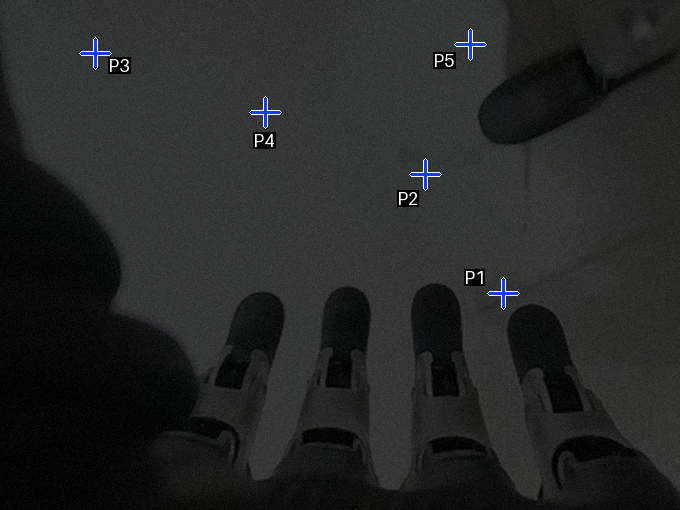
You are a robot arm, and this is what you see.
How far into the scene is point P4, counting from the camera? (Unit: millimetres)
600
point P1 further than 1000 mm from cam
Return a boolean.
false
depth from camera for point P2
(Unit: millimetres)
566
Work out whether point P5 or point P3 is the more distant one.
point P3
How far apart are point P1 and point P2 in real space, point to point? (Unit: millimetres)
146
